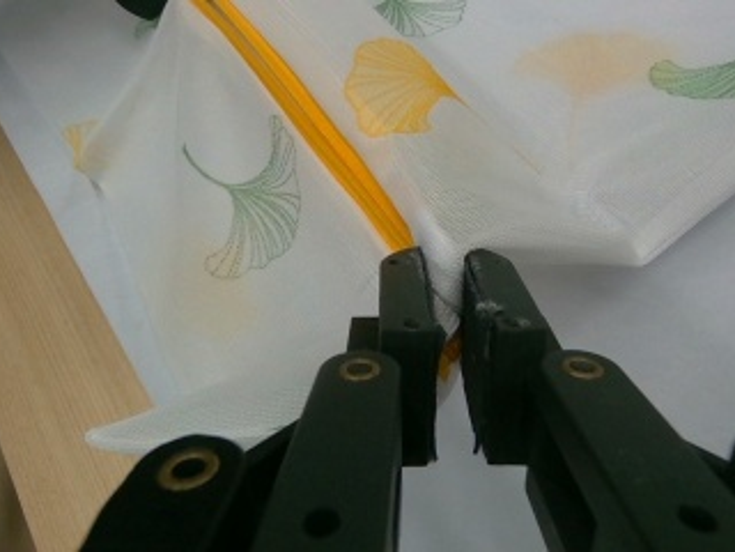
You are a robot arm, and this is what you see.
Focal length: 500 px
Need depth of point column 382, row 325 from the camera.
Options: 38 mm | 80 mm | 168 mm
80 mm
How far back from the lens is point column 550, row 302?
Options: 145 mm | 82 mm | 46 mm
145 mm
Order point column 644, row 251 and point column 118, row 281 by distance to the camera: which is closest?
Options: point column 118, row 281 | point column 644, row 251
point column 644, row 251
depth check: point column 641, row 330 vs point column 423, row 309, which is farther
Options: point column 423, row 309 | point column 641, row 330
point column 641, row 330
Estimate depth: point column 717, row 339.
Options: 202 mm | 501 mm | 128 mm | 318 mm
128 mm
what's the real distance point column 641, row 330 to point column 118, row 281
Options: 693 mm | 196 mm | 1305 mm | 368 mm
196 mm
